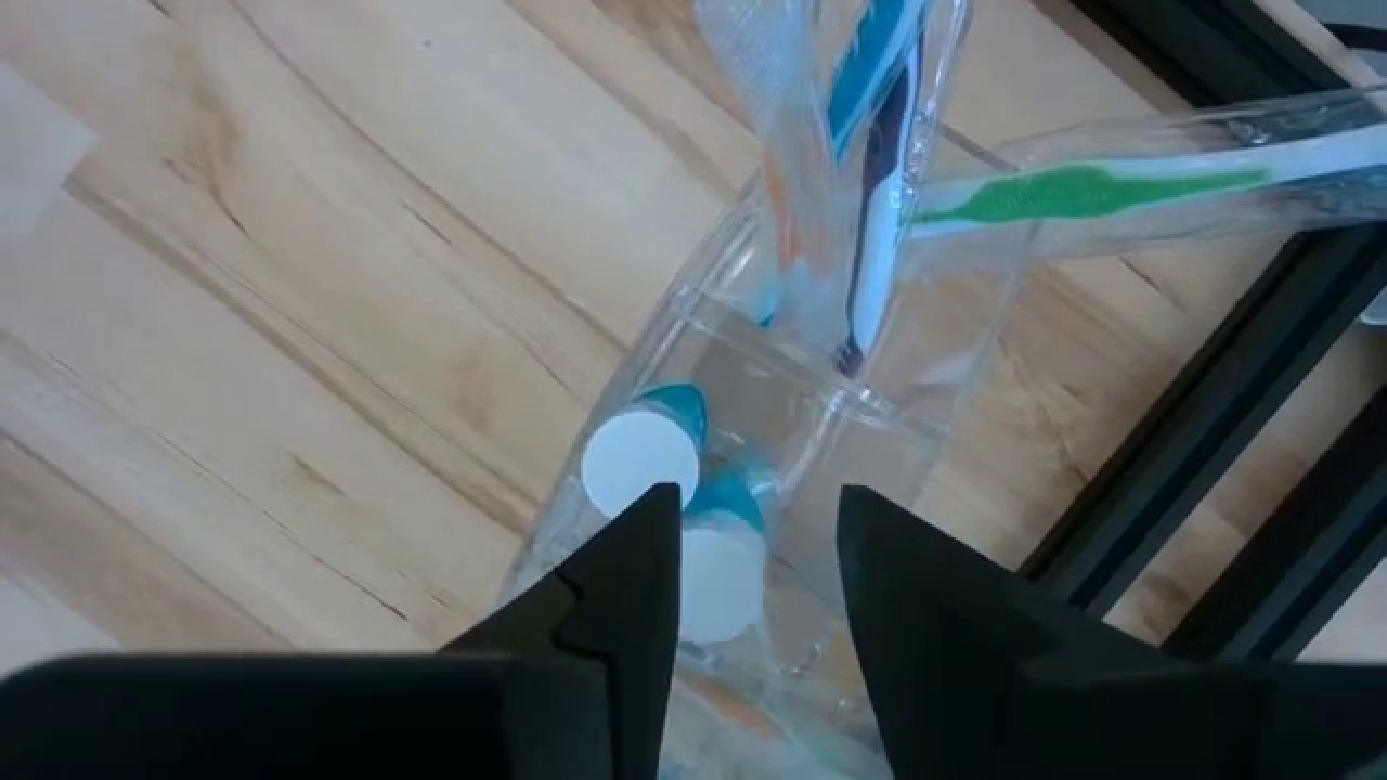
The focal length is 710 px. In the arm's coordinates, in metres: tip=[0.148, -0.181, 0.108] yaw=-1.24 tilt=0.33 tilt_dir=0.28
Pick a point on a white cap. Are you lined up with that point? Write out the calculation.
White cap: pixel (646, 460)
Going straight down, the gripper lands at: (721, 440)
Gap right in the image ≈ -0.019 m
Gap up in the image ≈ 0.006 m (as if seen from straight overhead; perspective puts the point's pixel below the landing spot)
Image right, in the arm's axes = (cos(yaw), sin(yaw)) = (cos(-1.24), sin(-1.24)) = (0.325, -0.946)
Image up, in the arm's axes = (-sin(yaw), cos(yaw)) = (0.946, 0.325)
Move = gap right × image right + gap up × image up = -0.019 × (0.325, -0.946) + 0.006 × (0.946, 0.325) = (0.000, 0.020) m
Goal = tip + move = (0.148, -0.181) + (0.000, 0.020) = (0.148, -0.161) m
Length of the move = √(0.000² + 0.020²) = 0.02000 m
Lined up (within 0.02 m)? 0.02000 ≥ 0.02, so no
